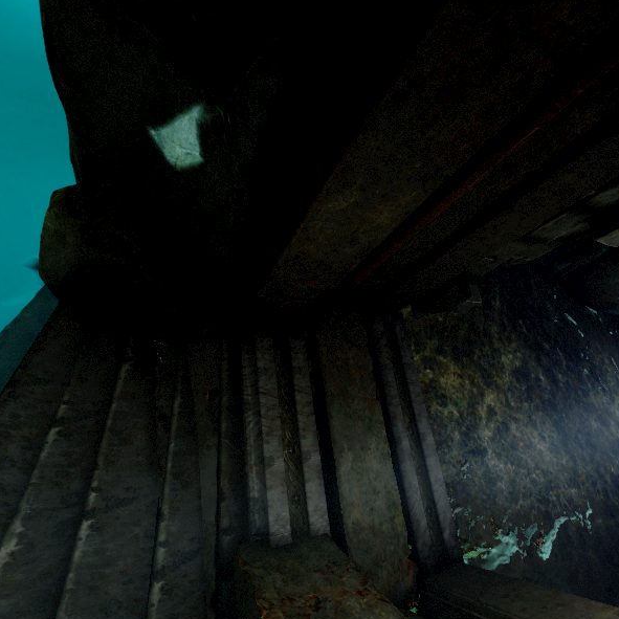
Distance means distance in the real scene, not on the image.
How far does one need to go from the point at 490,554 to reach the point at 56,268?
4.64 m

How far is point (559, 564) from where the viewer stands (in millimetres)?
3443

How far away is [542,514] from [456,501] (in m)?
1.23

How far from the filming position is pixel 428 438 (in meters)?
3.35

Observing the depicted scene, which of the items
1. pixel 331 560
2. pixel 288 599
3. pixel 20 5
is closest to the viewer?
pixel 288 599

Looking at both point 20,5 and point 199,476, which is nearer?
point 199,476

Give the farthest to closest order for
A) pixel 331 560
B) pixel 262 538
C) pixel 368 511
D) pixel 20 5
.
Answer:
1. pixel 20 5
2. pixel 368 511
3. pixel 262 538
4. pixel 331 560

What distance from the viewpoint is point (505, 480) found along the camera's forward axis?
360 centimetres

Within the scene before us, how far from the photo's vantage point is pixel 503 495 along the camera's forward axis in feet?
11.5

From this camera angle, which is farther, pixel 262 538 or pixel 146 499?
pixel 146 499

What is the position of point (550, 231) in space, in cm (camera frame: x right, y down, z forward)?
(223, -72, 306)

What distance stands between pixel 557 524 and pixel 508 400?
4.50ft

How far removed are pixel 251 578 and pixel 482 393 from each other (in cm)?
318

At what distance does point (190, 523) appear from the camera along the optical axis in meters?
2.80

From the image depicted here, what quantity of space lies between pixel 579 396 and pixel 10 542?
22.4 feet

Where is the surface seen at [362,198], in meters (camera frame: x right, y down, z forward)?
(0.26, -0.53, 1.60)

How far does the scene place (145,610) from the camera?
271 centimetres

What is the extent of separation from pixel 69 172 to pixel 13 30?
306 centimetres

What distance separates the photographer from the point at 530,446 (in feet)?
13.0

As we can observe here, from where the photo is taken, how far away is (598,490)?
4143 millimetres

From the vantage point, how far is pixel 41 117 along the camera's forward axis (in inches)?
221

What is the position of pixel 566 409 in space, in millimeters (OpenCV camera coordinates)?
(3594, 1387, 4587)

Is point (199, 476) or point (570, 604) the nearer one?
point (570, 604)
